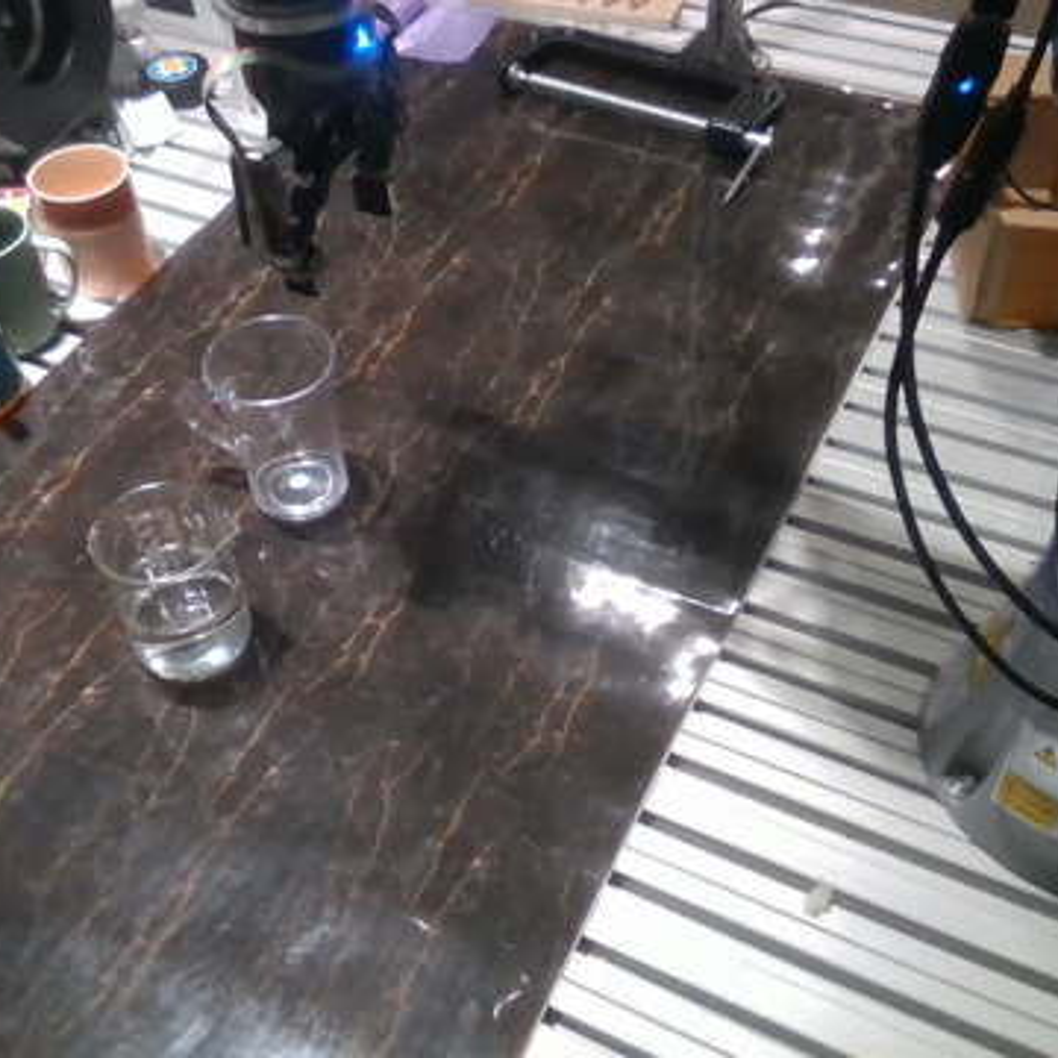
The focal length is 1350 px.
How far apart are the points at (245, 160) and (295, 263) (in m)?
0.076
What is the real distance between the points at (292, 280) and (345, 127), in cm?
9.3
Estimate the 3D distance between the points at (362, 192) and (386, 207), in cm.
1.8
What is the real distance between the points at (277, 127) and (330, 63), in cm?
5.0
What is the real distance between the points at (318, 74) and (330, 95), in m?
0.014
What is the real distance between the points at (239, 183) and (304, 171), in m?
0.043
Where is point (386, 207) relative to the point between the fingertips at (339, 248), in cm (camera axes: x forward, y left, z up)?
1.7, -2.7, 3.0
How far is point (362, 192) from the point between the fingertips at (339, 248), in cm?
4.5
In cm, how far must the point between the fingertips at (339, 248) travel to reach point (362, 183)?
4.7
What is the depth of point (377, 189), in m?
0.848
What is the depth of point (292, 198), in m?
0.766
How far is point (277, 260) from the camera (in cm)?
78.7
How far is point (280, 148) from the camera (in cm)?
73.9
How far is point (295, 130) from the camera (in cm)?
73.7
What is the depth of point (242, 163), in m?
0.726
